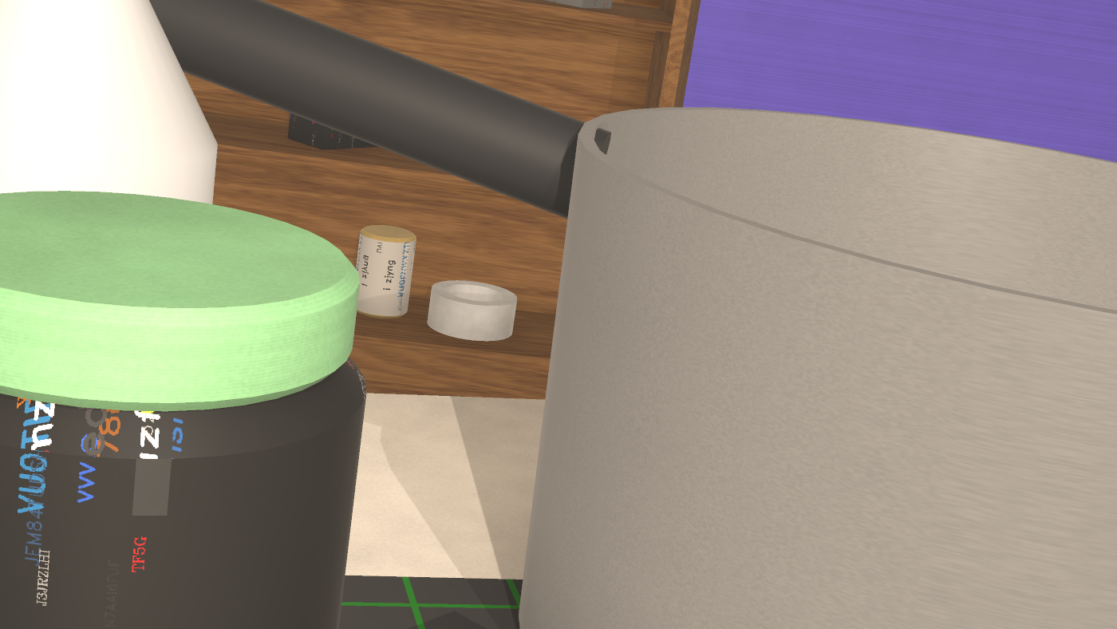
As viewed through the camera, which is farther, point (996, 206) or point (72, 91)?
point (996, 206)

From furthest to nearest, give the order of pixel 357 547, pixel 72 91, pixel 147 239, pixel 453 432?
pixel 453 432 > pixel 357 547 > pixel 72 91 > pixel 147 239

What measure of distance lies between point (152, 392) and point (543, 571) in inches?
5.56

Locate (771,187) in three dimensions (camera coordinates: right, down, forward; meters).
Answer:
(0.058, -0.035, 0.423)

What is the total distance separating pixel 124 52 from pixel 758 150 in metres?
0.19

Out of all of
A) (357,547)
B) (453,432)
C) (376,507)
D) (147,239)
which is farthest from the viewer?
(453,432)

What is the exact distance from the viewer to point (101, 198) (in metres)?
0.26

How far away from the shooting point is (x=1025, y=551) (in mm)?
254

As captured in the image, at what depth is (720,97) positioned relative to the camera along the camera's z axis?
2617mm

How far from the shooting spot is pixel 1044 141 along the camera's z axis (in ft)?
8.76

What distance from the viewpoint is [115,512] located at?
210 millimetres

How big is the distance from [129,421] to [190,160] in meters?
0.09

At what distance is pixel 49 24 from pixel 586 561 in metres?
0.14

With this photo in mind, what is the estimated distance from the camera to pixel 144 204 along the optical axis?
0.26 m

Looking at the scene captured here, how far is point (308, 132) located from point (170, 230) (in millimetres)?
1724

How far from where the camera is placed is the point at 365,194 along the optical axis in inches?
83.00

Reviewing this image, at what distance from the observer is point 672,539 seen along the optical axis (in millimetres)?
288

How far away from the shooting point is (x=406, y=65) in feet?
1.15

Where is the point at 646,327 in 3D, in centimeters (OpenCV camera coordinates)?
(1.7, 0.2, 28.9)

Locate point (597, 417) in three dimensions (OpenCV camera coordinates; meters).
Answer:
(0.008, 0.020, 0.306)

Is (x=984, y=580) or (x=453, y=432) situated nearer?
(x=984, y=580)

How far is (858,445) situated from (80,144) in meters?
0.14

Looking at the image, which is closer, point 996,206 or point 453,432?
point 996,206
